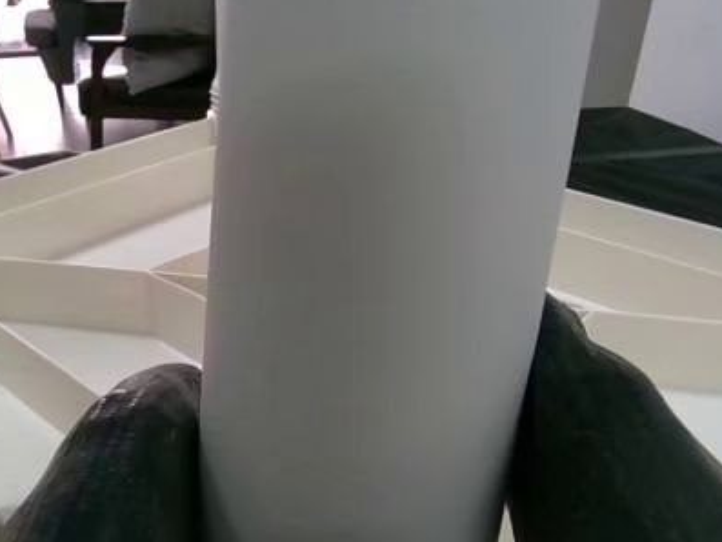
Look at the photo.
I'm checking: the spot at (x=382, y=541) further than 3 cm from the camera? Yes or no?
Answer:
yes
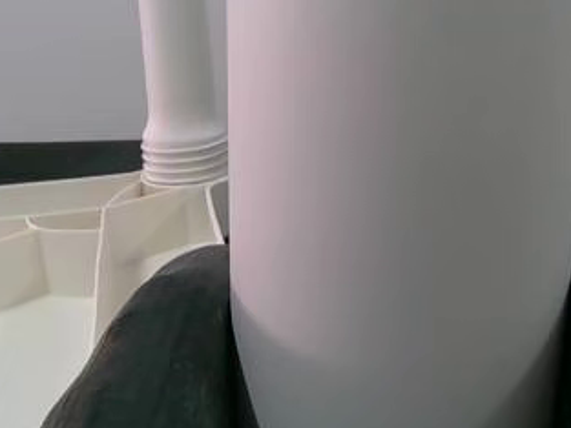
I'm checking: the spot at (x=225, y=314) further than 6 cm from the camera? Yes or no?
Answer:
yes
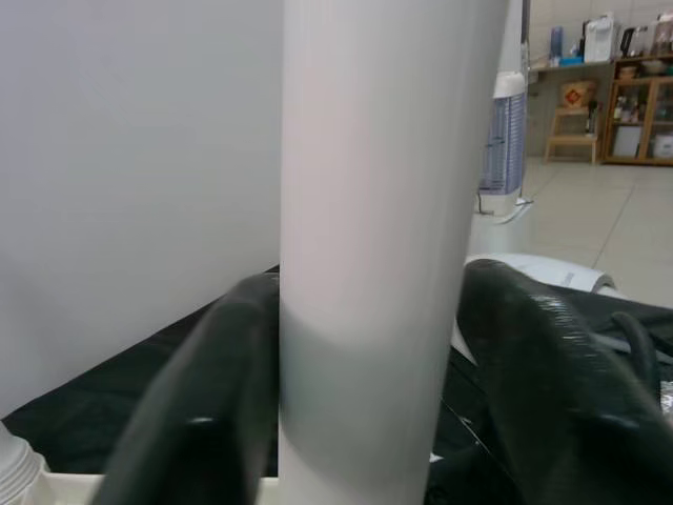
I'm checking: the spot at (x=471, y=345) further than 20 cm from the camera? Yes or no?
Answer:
no
